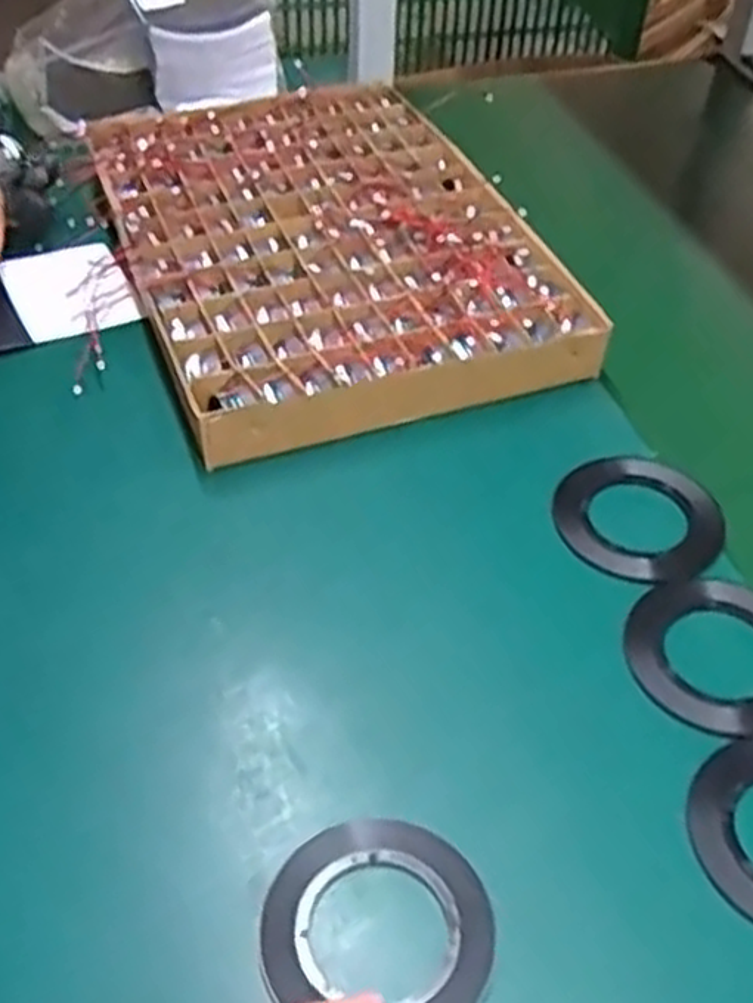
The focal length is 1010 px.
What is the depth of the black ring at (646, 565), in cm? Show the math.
Edge pixels: (553, 520), (725, 520)
True span ≈ 10.4 cm
Span in pixels = 725 - 553 = 172 px
Distance from the camera = focal length * true span / span in pixels = 1010 * 10.4 / 172 = 61.1 cm
